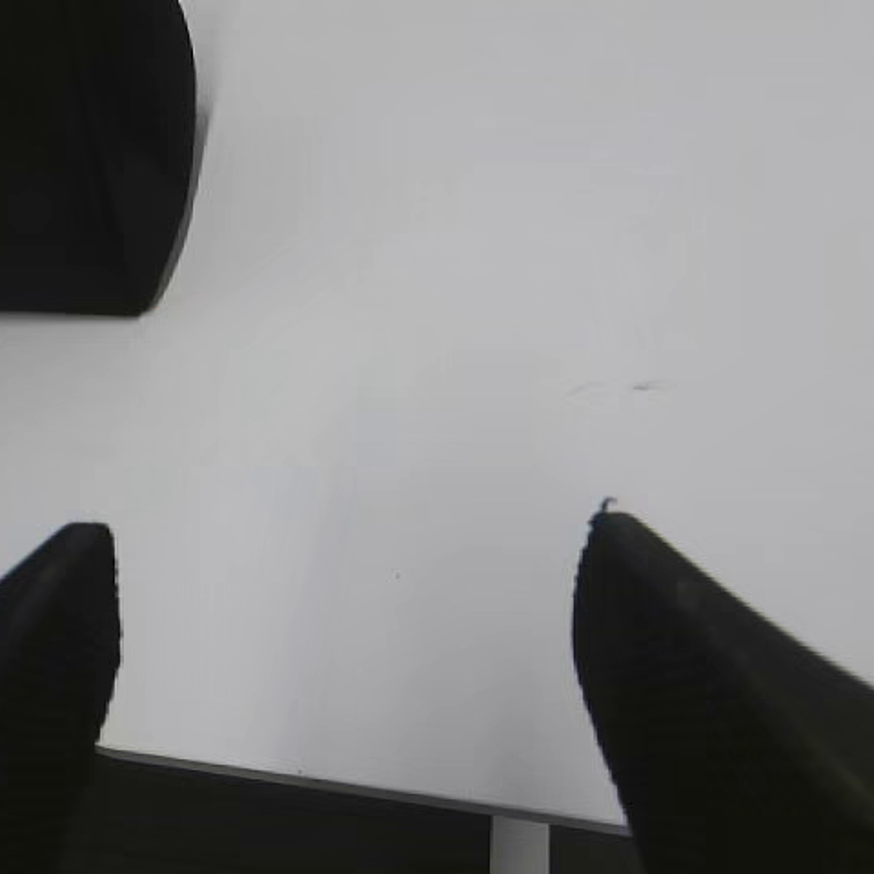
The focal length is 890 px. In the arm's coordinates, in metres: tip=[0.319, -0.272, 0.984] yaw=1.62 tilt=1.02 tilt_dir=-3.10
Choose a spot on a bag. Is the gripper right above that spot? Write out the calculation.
Bag: at (50, 166)
Where the gripper would land: (335, 837)
Offset right in the image ≈ -0.114 m
Offset up in the image ≈ 0.236 m
Image right, in the arm's axes = (cos(yaw), sin(yaw)) = (cos(1.62), sin(1.62)) = (-0.049, 0.999)
Image up, in the arm's axes = (-sin(yaw), cos(yaw)) = (-0.999, -0.049)
Move = offset right × image right + offset up × image up = -0.114 × (-0.049, 0.999) + 0.236 × (-0.999, -0.049) = (-0.230, -0.125) m
Goal = tip + move = (0.319, -0.272) + (-0.230, -0.125) = (0.089, -0.397) m
Length of the move = √((-0.230)² + (-0.125)²) = 0.262 m
Lined up (within 0.02 m)? 0.262 ≥ 0.02, so no
